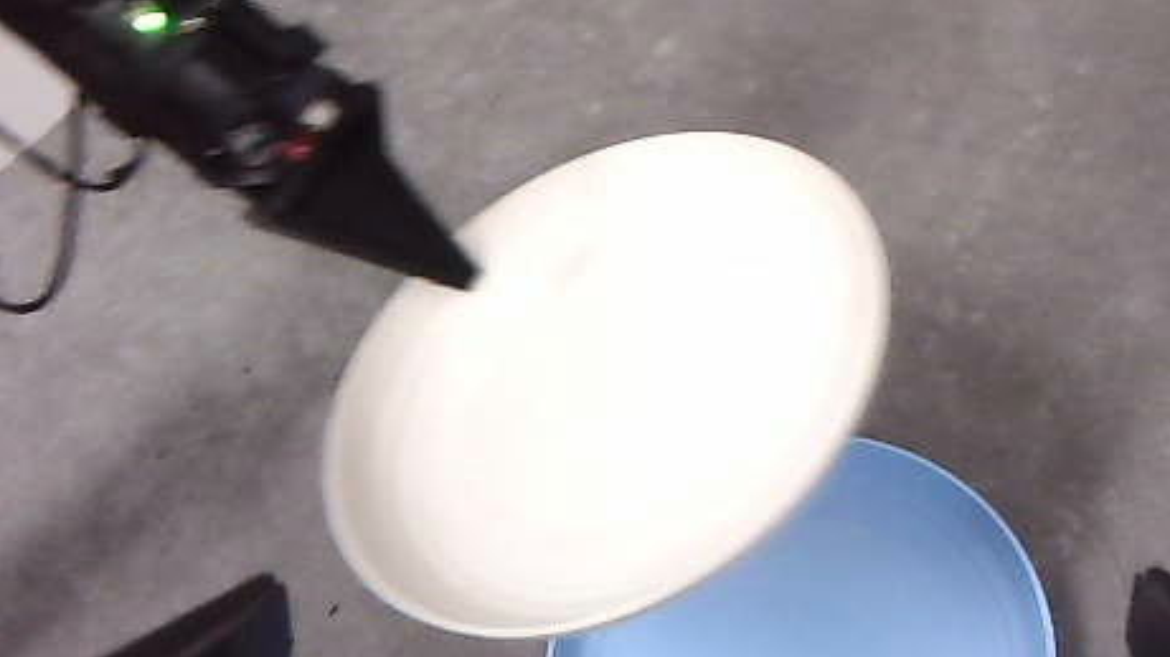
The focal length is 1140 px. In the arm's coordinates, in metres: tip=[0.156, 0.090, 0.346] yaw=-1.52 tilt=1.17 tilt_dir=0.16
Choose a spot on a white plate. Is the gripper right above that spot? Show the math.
White plate: at (615, 389)
Spot straight below the gripper: below the picture
Offset right in the picture: about -0.073 m
Offset up in the picture: about 0.189 m
Picture right, in the arm's axes = (cos(yaw), sin(yaw)) = (cos(-1.52), sin(-1.52)) = (0.051, -0.999)
Picture up, in the arm's axes = (-sin(yaw), cos(yaw)) = (0.999, 0.051)
Move = offset right * picture right + offset up * picture up = -0.073 * (0.051, -0.999) + 0.189 * (0.999, 0.051) = (0.185, 0.083) m
New position = tip + move = (0.156, 0.090) + (0.185, 0.083) = (0.341, 0.173) m
Distance to move = sqrt(0.185^2 + 0.083^2) = 0.203 m
Lined up (within 0.02 m)? 0.203 >= 0.02, so no
